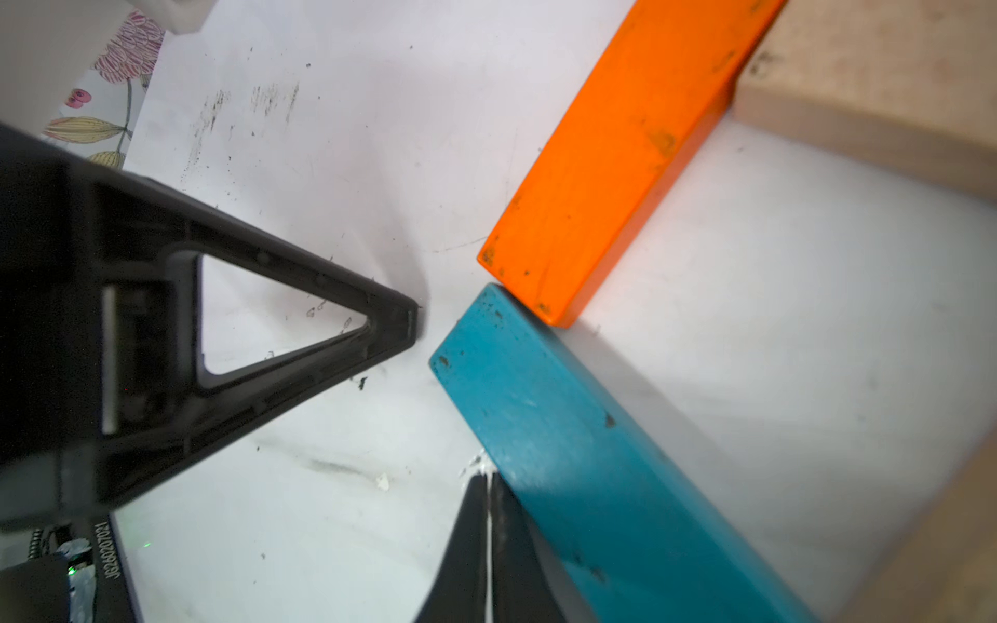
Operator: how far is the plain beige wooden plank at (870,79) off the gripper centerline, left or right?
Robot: 6.5 centimetres to the right.
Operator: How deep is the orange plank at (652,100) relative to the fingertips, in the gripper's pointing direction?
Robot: 2.5 centimetres.
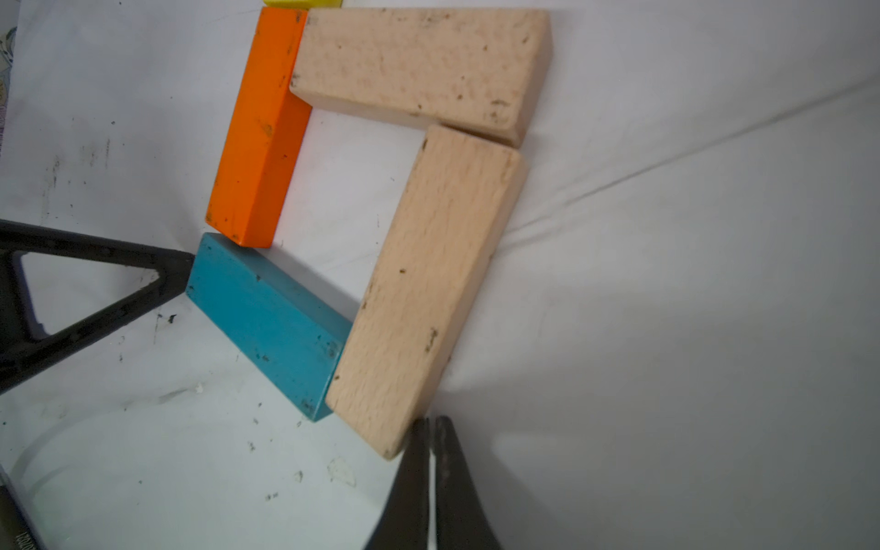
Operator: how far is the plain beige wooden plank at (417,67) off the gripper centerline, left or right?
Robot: 0.5 centimetres to the left.
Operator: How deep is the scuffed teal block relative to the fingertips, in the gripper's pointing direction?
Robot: 2.6 centimetres.
